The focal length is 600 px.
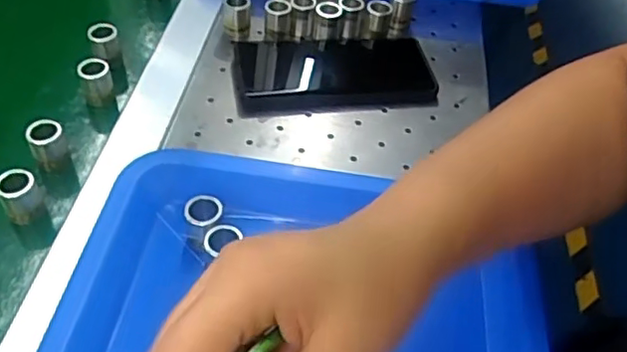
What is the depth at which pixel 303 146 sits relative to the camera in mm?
449

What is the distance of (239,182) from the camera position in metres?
0.385

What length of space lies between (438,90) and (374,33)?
8.5 cm

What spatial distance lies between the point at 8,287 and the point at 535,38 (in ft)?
5.758

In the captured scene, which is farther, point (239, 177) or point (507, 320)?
point (239, 177)

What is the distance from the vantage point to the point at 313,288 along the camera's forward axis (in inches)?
7.73

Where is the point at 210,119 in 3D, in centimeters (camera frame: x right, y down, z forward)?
(-7.9, -4.3, 46.2)

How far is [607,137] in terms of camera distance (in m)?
0.316

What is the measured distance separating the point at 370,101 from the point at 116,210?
0.716 feet

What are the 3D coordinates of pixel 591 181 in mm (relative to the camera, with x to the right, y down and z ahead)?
(147, 3, 319)

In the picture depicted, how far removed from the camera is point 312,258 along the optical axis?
201 mm

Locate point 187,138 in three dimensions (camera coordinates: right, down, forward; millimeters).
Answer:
(-93, -28, 447)

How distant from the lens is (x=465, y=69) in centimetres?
52.8

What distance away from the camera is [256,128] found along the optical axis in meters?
0.457

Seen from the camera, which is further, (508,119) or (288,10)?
(288,10)

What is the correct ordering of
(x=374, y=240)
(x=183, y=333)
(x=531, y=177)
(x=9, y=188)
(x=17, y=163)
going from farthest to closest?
(x=17, y=163)
(x=9, y=188)
(x=531, y=177)
(x=374, y=240)
(x=183, y=333)

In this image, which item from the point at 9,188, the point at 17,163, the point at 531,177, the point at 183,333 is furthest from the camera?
the point at 17,163

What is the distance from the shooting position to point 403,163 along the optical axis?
448 millimetres

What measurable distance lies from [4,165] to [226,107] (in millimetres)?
168

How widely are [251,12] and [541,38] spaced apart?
1.532m

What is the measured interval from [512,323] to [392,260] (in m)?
0.152

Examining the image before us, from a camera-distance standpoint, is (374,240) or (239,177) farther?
(239,177)

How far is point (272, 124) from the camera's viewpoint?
1.508 feet
